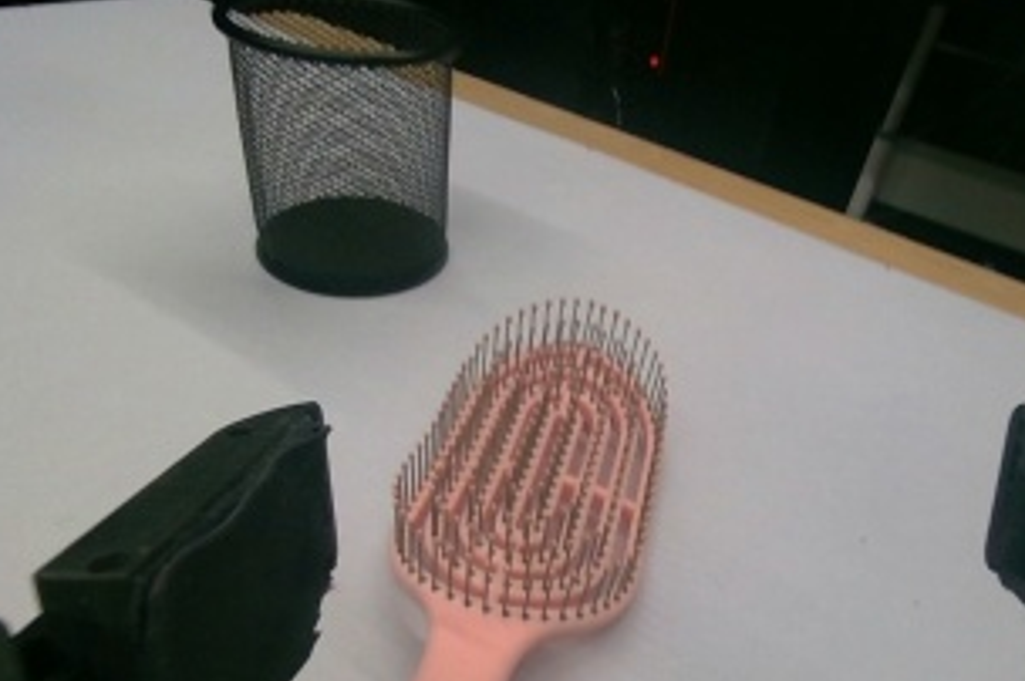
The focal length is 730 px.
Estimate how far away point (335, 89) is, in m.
0.254
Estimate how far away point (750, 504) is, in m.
0.247
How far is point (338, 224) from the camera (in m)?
0.287
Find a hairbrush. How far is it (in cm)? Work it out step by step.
Pixel: (524, 483)
Opposite edges: (394, 530), (637, 572)
Span in pixels = sqrt((637 - 394)^2 + (572 - 530)^2) = 247 px
Real span ≈ 7.1 cm
Distance = focal length * real span / span in pixels = 730 * 7.1 / 247 = 21.0 cm
